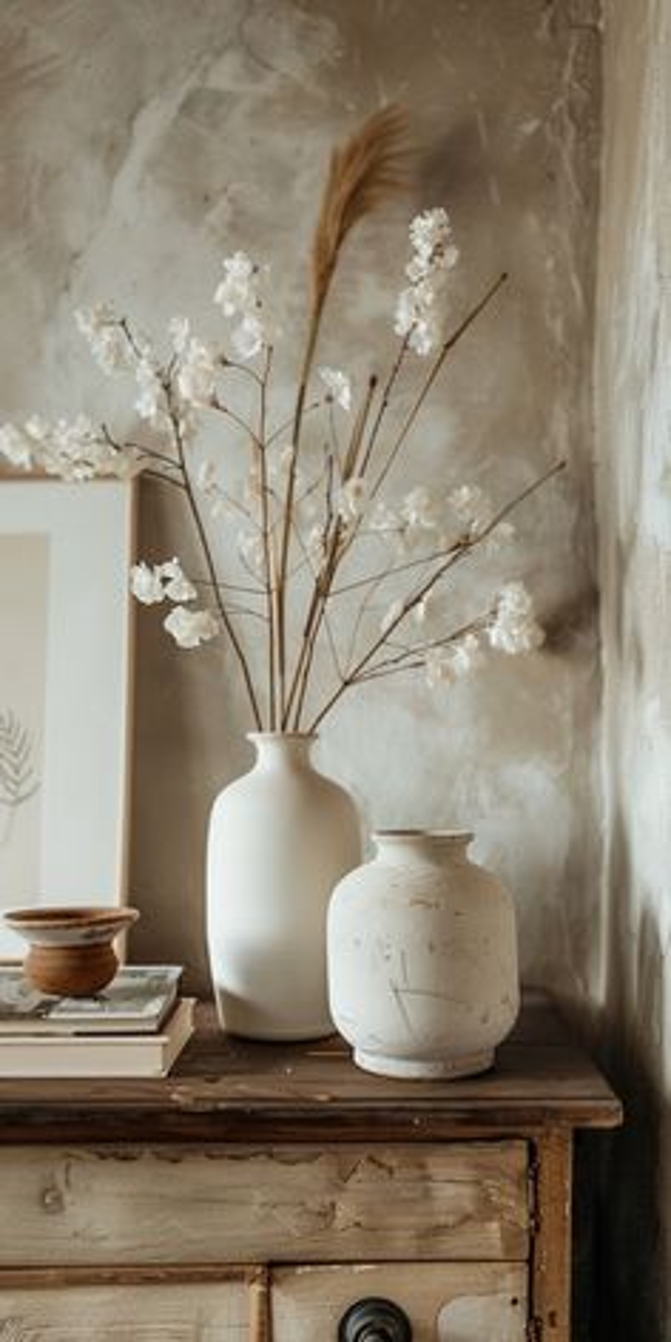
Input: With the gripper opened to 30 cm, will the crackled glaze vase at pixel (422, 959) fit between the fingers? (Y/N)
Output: Y
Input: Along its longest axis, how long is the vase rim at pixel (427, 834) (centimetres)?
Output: 9 cm
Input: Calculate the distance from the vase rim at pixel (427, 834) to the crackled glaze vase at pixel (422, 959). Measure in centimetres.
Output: 12 cm
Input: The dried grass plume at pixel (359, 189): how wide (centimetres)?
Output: 6 cm
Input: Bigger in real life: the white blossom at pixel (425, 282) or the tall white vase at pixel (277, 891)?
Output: the tall white vase
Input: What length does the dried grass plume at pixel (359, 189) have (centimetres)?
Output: 23 cm
